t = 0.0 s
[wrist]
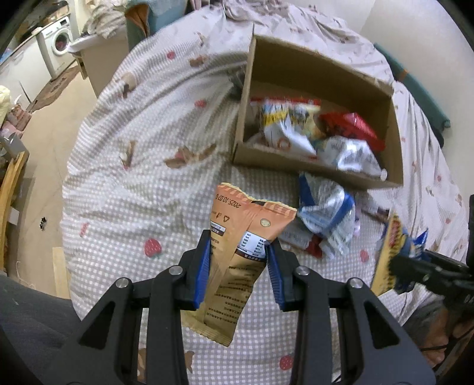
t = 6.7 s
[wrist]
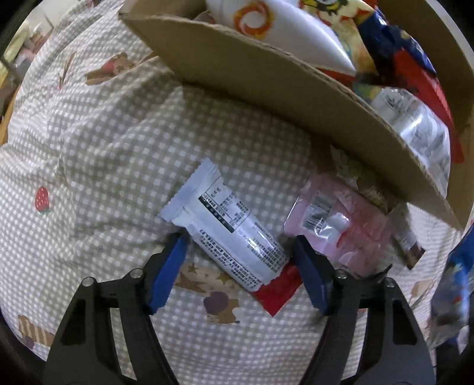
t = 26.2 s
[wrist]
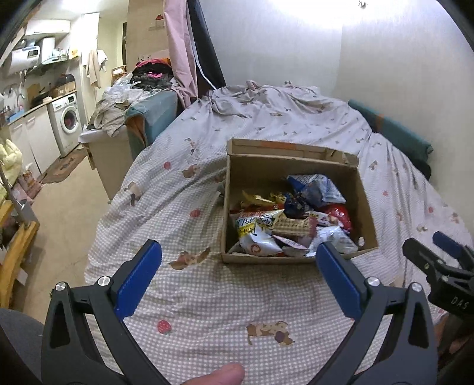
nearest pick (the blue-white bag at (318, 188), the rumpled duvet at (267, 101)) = blue-white bag
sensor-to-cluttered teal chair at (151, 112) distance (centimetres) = 46
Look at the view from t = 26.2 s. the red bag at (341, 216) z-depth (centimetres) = 31
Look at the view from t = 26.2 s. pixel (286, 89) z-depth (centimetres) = 126
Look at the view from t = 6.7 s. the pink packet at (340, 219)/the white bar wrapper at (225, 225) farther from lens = pink packet
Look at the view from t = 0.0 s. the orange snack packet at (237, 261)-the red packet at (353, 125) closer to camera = orange snack packet
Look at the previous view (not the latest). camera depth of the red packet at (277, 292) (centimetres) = 11
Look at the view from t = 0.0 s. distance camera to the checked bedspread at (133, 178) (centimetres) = 23
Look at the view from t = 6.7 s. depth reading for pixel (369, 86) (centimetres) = 10
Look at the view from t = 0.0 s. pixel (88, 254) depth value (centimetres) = 15
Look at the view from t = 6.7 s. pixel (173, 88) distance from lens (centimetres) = 11
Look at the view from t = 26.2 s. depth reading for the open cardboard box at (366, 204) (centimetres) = 30
